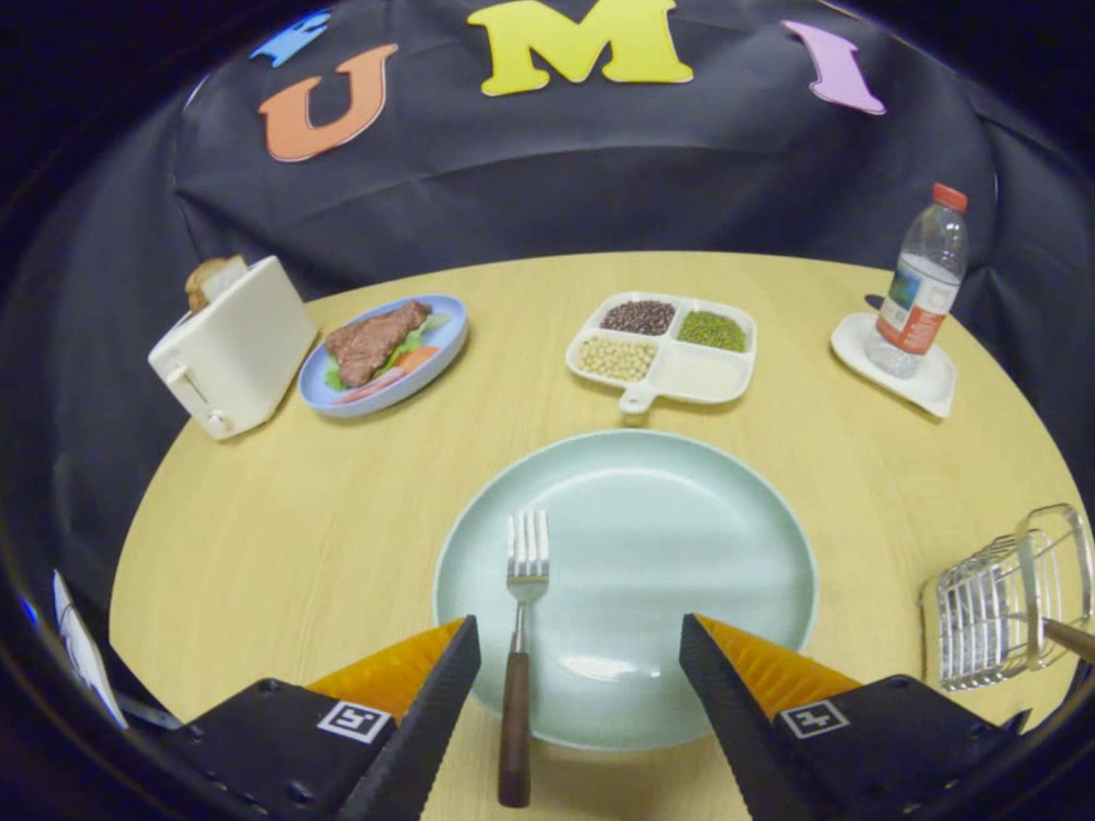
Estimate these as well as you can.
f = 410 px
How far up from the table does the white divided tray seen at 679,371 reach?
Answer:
1.8 cm
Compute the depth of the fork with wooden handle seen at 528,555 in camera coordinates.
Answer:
21.8 cm
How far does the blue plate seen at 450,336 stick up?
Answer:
3.2 cm
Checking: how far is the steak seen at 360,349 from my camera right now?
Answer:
35.7 cm
